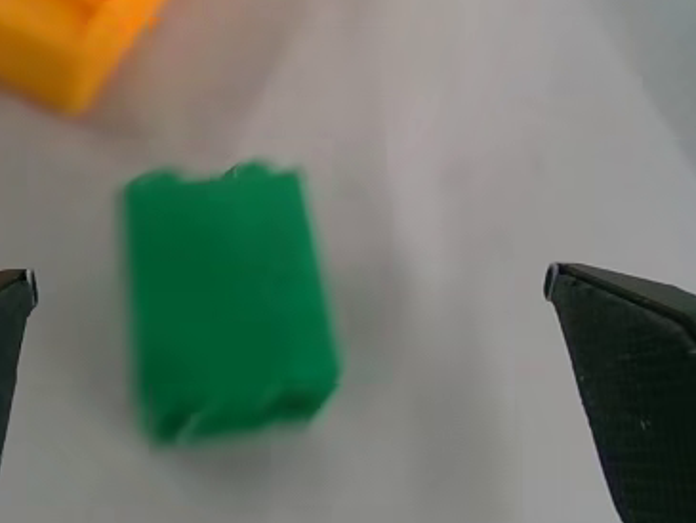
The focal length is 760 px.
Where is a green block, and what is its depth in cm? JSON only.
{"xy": [235, 336], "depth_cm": 11.8}
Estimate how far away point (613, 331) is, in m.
0.088
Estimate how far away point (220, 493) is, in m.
0.130
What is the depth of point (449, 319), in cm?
15.0
